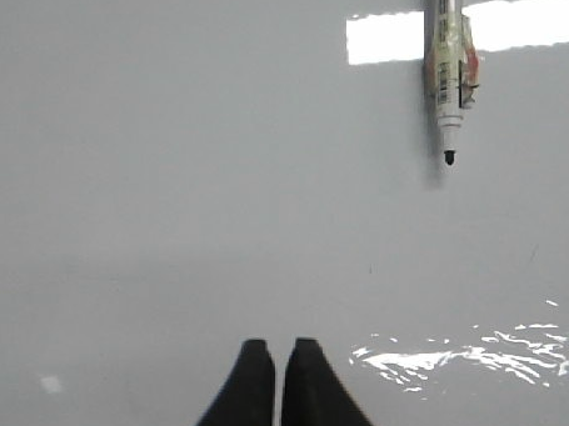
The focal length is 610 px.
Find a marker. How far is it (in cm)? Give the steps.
Pixel: (452, 64)
Endpoints: (429, 49), (474, 49)
Apparent span = 474 - 429 = 45 px
Actual span ≈ 2.6 cm
Depth = focal length * actual span / apparent span = 610 * 2.6 / 45 = 35.2 cm
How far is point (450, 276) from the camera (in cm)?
34.6
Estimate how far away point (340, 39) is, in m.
0.375
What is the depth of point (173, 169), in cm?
36.9
